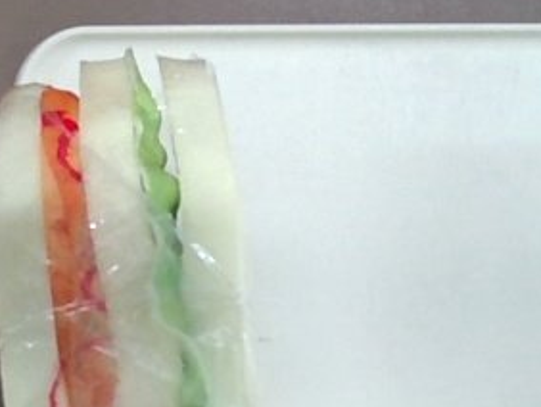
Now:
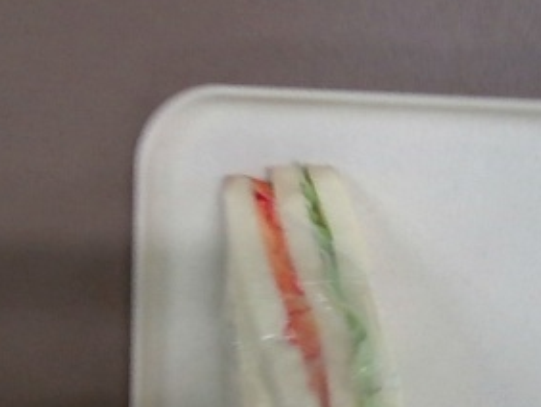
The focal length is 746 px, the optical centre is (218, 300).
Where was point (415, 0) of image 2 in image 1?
out of view
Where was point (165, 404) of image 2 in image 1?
hidden
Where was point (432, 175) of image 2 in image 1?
[286, 99]
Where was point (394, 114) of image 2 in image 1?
[247, 44]
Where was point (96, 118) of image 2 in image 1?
out of view
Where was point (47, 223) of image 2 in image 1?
out of view
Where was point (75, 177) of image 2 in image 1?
out of view
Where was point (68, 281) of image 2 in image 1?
out of view
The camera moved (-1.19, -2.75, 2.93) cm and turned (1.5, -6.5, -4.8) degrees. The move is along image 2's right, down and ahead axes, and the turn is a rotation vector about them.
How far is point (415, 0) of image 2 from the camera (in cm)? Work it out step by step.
Same point in image 1: out of view, so can't triangulate
Depth by eye ≈ 29.7 cm
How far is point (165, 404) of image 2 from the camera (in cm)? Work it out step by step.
Same point in image 1: hidden, so can't triangulate
Depth by eye ≈ 34.3 cm
